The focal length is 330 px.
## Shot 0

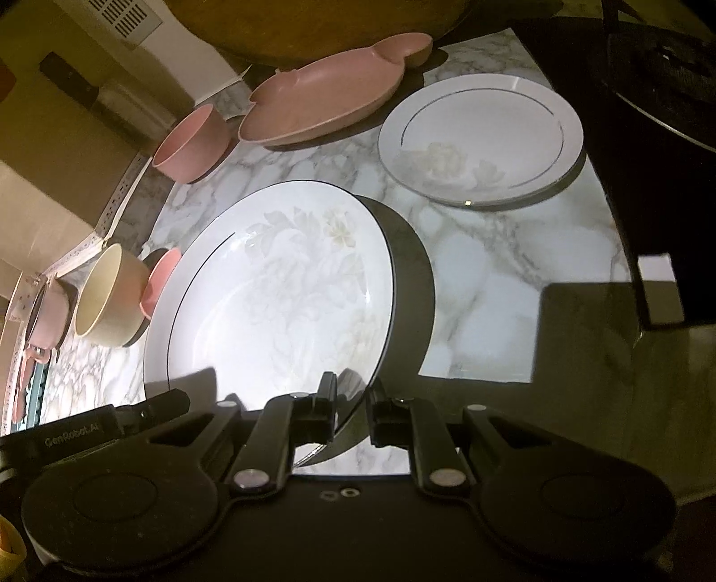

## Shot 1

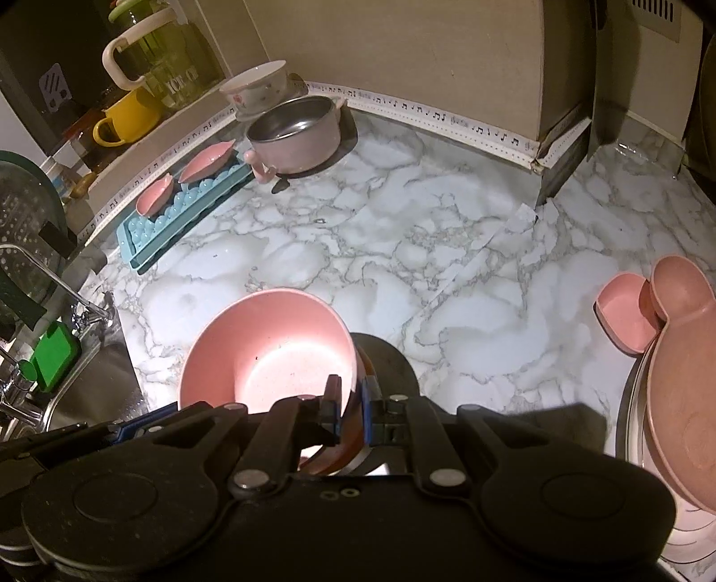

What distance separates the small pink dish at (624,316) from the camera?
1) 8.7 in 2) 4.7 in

1) 8.7 in

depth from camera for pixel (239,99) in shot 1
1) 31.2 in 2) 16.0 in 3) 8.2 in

2) 16.0 in

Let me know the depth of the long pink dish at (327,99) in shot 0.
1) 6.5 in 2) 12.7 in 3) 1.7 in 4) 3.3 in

2) 12.7 in

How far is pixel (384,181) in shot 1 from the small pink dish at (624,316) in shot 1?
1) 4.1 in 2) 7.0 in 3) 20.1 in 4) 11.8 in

4) 11.8 in

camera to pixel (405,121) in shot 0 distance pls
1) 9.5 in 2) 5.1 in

1) 9.5 in

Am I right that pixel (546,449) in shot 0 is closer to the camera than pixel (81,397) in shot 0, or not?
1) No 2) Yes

2) Yes

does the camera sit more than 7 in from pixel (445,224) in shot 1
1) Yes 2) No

1) Yes

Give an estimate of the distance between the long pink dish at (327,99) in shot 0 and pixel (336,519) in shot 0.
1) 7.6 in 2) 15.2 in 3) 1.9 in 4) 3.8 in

2) 15.2 in

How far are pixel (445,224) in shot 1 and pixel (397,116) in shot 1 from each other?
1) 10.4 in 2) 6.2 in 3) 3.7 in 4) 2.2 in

2) 6.2 in

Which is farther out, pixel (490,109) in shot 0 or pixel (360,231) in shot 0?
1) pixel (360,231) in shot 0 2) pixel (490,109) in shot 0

2) pixel (490,109) in shot 0

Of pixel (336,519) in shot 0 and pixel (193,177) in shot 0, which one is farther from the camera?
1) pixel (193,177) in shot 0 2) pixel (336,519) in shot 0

1) pixel (193,177) in shot 0

